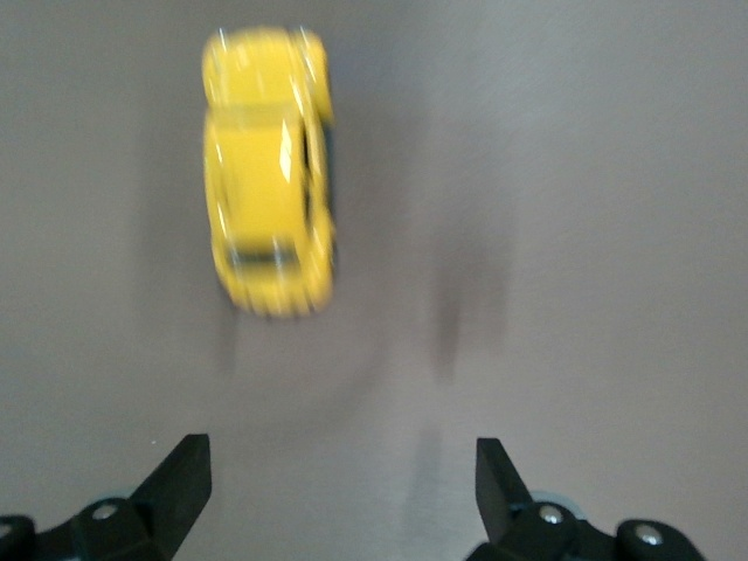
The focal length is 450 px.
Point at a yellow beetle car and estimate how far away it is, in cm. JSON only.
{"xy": [269, 116], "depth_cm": 15.0}
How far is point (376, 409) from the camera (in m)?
0.193
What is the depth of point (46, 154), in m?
0.193
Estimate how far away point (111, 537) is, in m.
0.097
